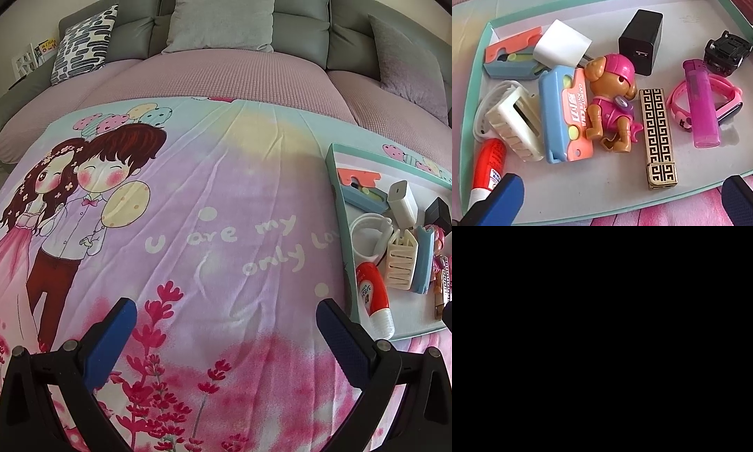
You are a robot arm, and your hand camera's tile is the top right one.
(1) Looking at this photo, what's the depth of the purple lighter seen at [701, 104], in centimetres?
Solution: 17.4 cm.
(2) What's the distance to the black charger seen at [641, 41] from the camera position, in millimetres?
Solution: 195 mm.
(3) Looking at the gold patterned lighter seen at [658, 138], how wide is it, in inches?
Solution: 0.8 in.
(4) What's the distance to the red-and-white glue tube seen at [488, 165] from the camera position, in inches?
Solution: 6.2 in.
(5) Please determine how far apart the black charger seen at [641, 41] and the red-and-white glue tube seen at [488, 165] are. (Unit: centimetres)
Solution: 15.9 cm.
